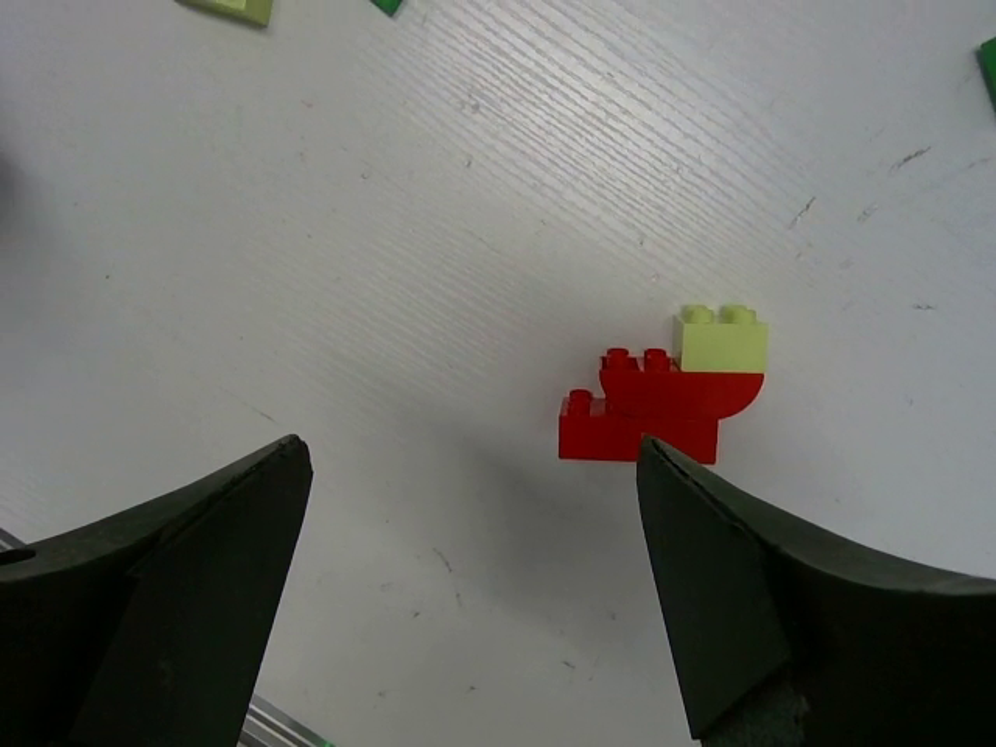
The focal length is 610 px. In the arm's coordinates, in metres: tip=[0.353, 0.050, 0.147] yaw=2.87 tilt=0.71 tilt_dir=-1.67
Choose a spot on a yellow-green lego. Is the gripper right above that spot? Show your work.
Yellow-green lego: at (727, 341)
Spot straight below the gripper: (529, 364)
Error right in the picture ≈ 0.079 m
Error up in the picture ≈ 0.017 m
Picture right, in the arm's axes = (cos(yaw), sin(yaw)) = (cos(2.87), sin(2.87)) = (-0.963, 0.268)
Picture up, in the arm's axes = (-sin(yaw), cos(yaw)) = (-0.268, -0.963)
Move = error right × picture right + error up × picture up = 0.079 × (-0.963, 0.268) + 0.017 × (-0.268, -0.963) = (-0.081, 0.005) m
Target = tip + move = (0.353, 0.050) + (-0.081, 0.005) = (0.272, 0.055) m
Length of the move = √((-0.081)² + 0.005²) = 0.081 m
Lined up (within 0.02 m)? 0.081 ≥ 0.02, so no
